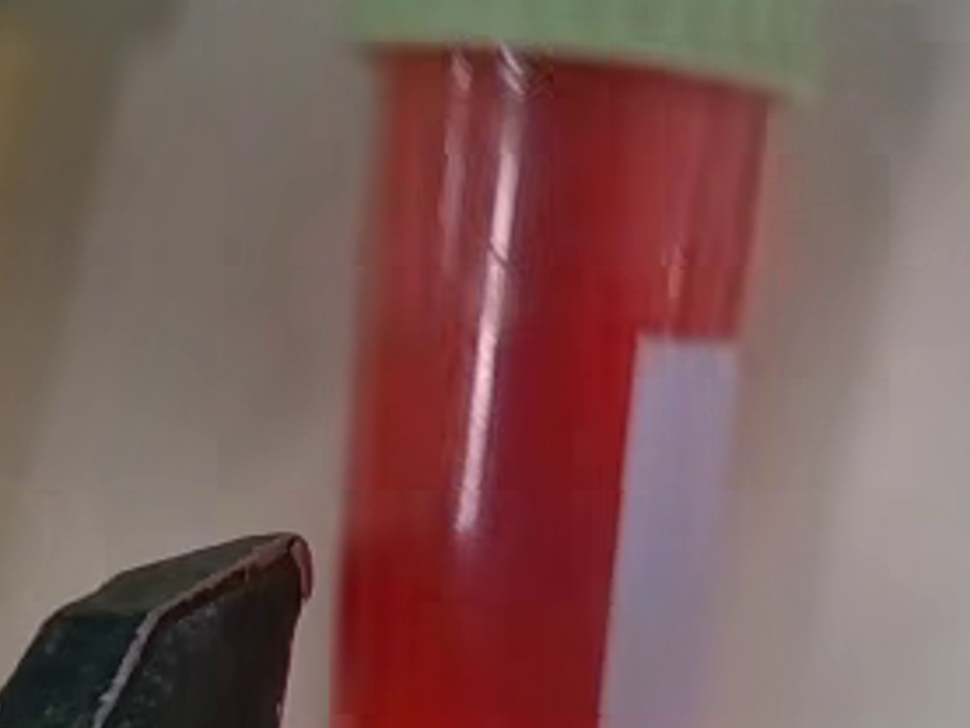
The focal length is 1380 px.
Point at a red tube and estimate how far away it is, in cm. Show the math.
Location: (562, 208)
Endpoints: (340, 598), (703, 625)
Apparent size = sqrt((703 - 340)^2 + (625 - 598)^2) = 364 px
Physical size ≈ 2.8 cm
Depth = focal length * physical size / apparent size = 1380 * 2.8 / 364 = 10.6 cm
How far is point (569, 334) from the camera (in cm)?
9.8
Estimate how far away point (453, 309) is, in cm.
9.9
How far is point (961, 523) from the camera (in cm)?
12.1
